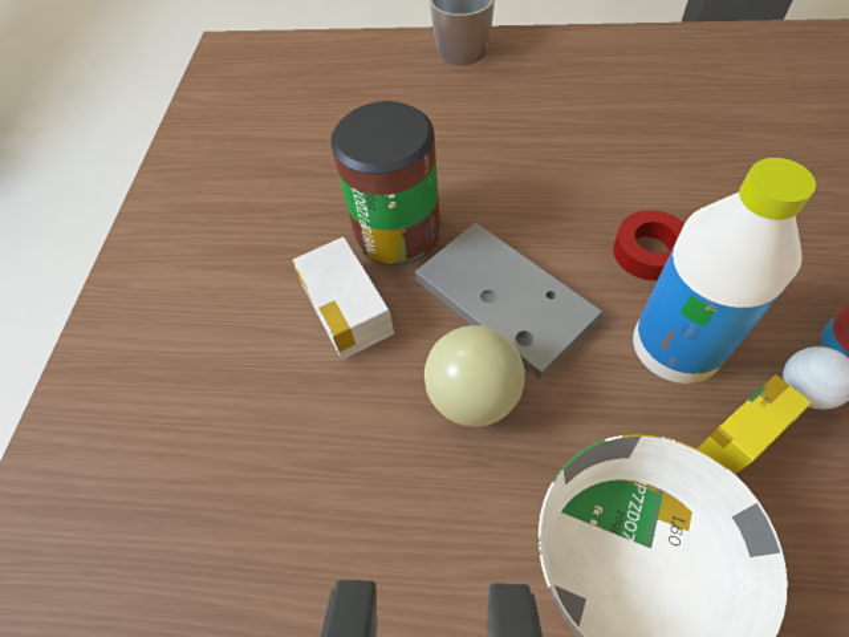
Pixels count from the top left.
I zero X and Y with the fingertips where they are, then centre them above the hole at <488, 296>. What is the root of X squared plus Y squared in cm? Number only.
23.7
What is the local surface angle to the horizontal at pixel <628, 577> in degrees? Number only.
0
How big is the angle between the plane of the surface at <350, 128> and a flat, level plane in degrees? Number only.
0
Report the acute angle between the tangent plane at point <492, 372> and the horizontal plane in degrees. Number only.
30
